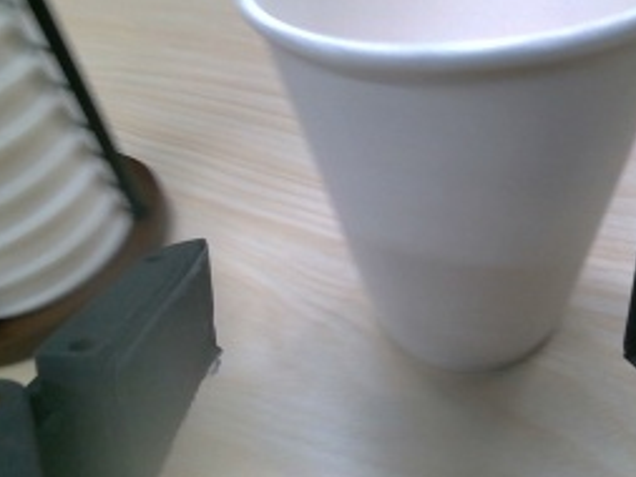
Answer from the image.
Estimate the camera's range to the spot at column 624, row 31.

approximately 7.0 centimetres

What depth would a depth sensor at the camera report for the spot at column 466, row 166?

approximately 9.1 centimetres

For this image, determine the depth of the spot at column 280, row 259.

approximately 20.2 centimetres

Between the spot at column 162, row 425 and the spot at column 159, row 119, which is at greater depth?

the spot at column 159, row 119

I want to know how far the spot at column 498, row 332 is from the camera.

approximately 13.5 centimetres

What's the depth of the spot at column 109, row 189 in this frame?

approximately 20.2 centimetres

